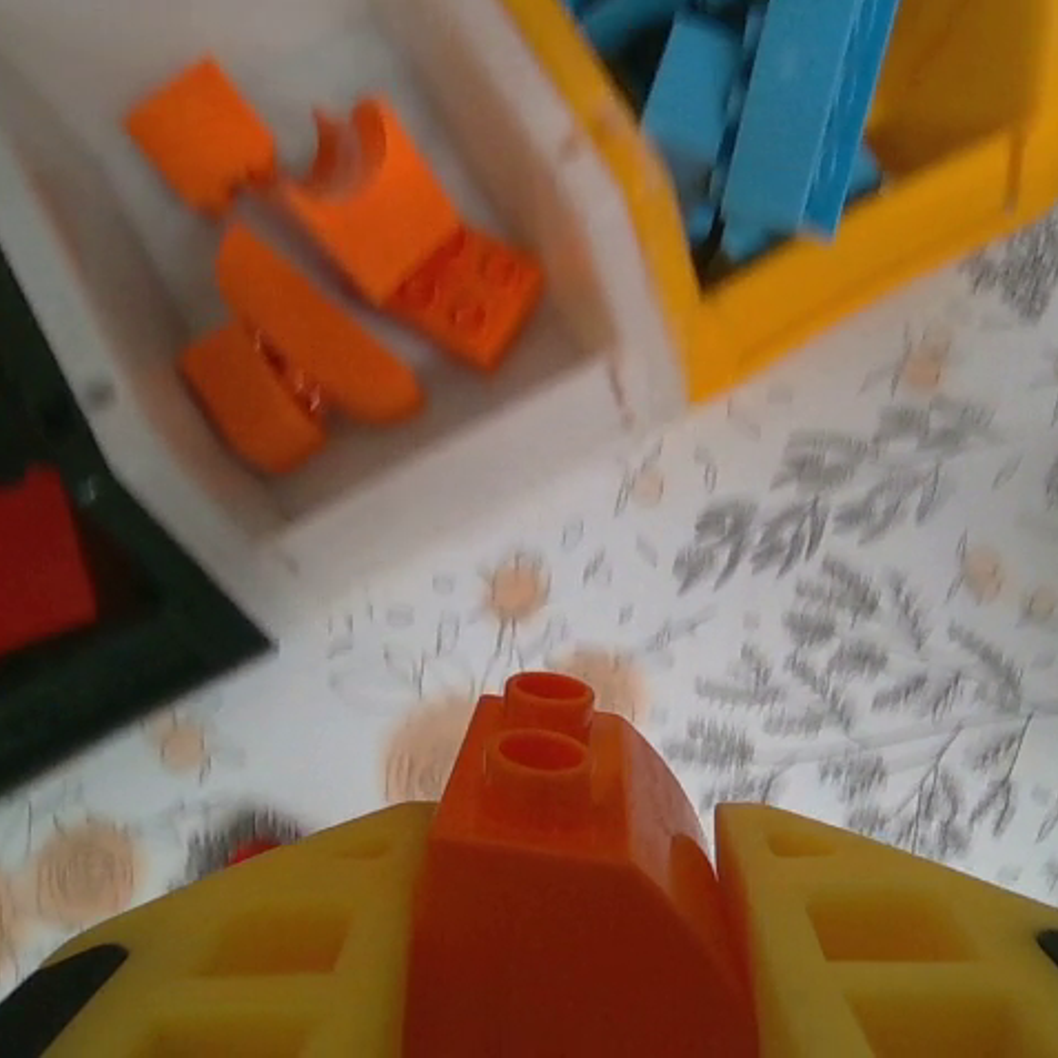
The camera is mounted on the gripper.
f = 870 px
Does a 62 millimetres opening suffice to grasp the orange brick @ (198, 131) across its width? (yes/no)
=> Yes
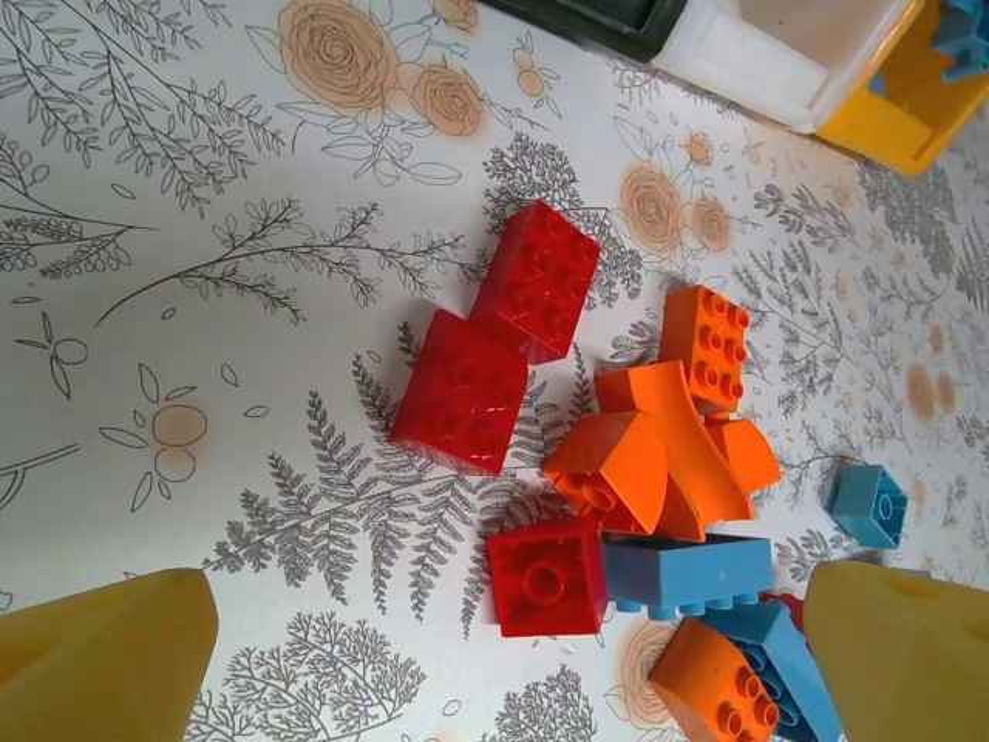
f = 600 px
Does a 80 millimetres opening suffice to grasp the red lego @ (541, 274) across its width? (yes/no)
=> Yes
